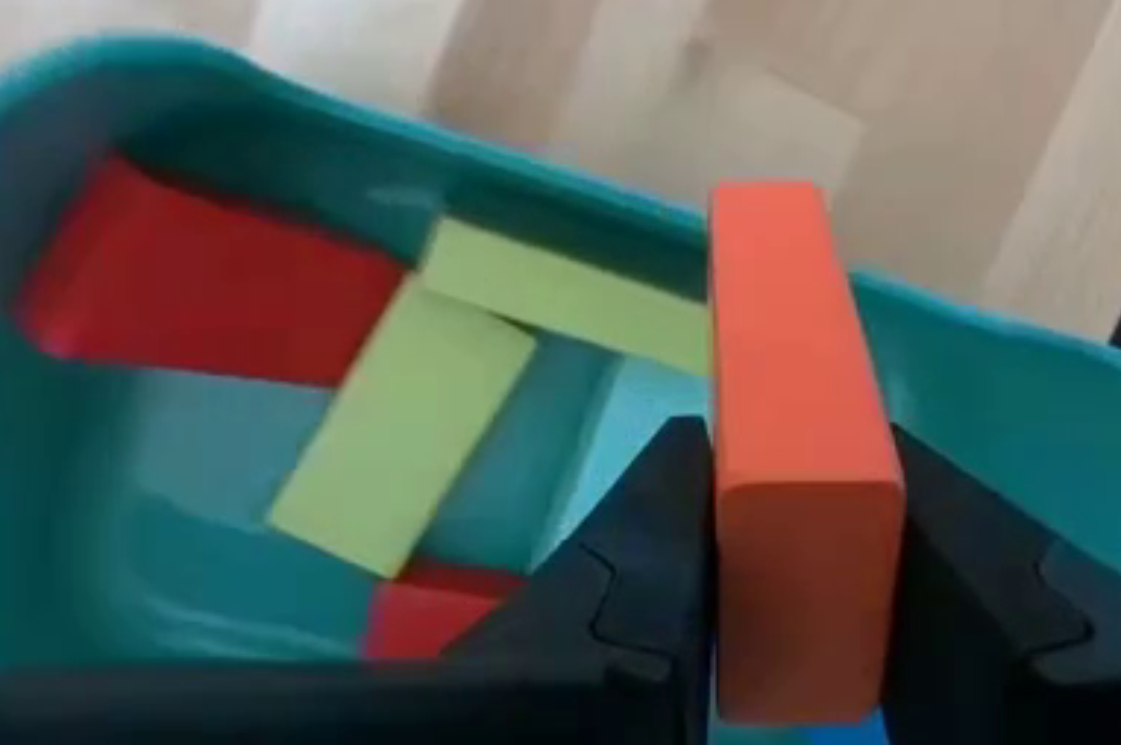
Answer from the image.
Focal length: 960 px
The orange bar at [790, 456]: which way does the red bar at [201, 280] have to move to get there, right or left?
right

The red bar at [201, 280] won't move. To reach it, does the orange bar at [790, 456] go up or down in the image?
up

is a 1.2 cm opening between the fingers too small for the red bar at [201, 280]?
yes

